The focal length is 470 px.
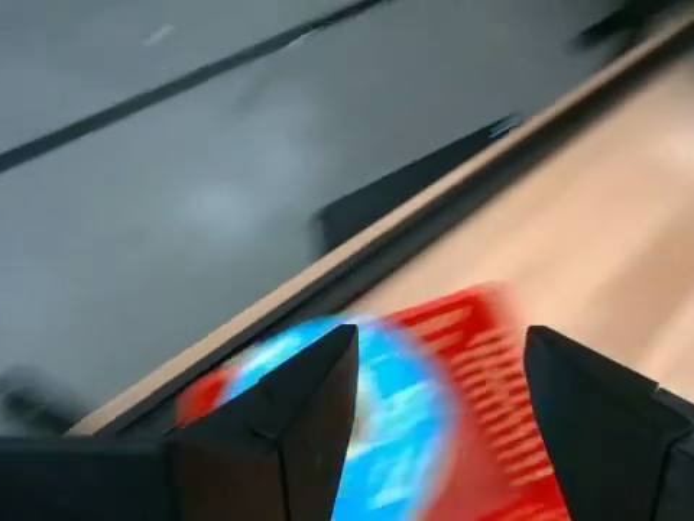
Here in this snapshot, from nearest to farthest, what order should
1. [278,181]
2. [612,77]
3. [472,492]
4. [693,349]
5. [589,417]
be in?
[589,417] < [472,492] < [693,349] < [612,77] < [278,181]

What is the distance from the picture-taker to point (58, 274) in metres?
1.214

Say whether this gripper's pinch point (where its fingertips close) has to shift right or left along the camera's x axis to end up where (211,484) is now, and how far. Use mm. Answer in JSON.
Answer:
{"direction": "left", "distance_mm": 34}

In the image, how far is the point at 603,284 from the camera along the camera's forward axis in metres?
0.307

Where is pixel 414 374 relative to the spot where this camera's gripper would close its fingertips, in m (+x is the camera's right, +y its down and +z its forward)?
(0.006, 0.027, 0.084)

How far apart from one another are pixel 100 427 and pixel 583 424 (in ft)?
0.784

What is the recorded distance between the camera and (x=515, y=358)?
226mm

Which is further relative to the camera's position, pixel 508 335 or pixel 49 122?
pixel 49 122

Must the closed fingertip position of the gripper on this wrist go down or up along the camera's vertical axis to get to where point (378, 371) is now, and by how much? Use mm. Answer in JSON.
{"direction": "down", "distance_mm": 26}

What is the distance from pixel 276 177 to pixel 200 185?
0.212m

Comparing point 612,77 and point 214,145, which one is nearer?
point 612,77

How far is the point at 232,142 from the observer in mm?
1458

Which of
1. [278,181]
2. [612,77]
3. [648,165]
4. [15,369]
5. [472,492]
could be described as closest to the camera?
[472,492]

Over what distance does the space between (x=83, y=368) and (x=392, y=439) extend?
3.648 feet

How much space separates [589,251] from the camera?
32.2 cm

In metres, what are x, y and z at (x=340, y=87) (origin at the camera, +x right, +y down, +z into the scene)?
(-0.018, -0.587, 1.606)

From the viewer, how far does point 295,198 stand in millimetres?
1359

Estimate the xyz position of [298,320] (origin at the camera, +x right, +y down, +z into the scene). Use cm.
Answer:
(-2.8, 3.6, 28.1)

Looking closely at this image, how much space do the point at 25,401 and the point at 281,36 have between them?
5.709 ft

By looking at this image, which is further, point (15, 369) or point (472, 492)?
point (15, 369)

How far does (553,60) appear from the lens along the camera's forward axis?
175.5 cm

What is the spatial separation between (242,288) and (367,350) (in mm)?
1051

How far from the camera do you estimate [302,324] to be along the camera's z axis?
0.278 metres

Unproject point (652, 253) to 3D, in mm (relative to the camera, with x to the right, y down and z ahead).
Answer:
(226, -5, 322)

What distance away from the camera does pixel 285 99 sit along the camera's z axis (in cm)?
156.7

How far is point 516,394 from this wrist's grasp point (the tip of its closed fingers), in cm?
13.8

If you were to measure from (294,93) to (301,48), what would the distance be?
0.241 meters
